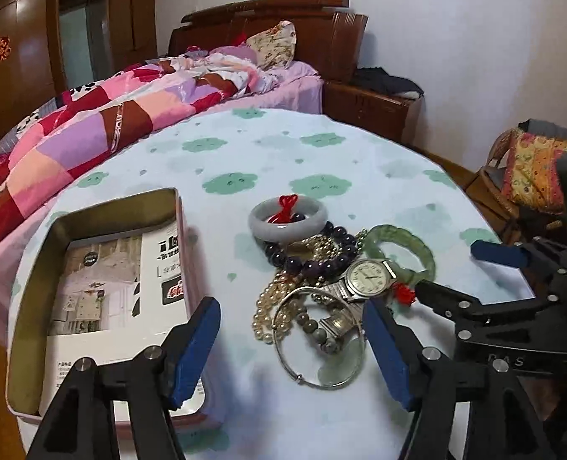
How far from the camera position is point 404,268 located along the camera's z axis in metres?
0.21

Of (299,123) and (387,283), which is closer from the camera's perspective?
(387,283)

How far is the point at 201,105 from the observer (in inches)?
36.68

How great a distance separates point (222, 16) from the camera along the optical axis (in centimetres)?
161.4

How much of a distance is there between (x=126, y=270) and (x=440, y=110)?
5.855 feet

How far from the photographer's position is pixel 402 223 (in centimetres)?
24.9

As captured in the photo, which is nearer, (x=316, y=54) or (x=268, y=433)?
(x=268, y=433)

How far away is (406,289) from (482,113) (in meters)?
1.68

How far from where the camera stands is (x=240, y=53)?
127.2 centimetres

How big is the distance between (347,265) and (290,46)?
164.0 centimetres

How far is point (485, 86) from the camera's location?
1020mm

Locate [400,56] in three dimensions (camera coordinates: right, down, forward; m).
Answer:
(0.735, -1.114, 1.248)

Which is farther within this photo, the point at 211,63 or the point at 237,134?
the point at 211,63

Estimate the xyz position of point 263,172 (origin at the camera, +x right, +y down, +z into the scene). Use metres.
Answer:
(-0.025, -0.071, 0.318)

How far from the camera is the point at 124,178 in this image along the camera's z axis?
1.029 ft

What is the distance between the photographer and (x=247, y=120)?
430mm

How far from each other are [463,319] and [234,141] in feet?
1.22

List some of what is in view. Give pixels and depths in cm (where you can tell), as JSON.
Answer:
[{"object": "pearl string", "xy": [266, 309]}, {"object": "wooden nightstand", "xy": [368, 107], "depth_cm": 126.8}, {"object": "cloth-covered table", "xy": [288, 146], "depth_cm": 36.5}, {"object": "open pink tin", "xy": [32, 322]}, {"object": "patchwork quilt", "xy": [90, 125], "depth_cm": 62.8}, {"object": "purple bead bracelet", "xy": [313, 265]}]
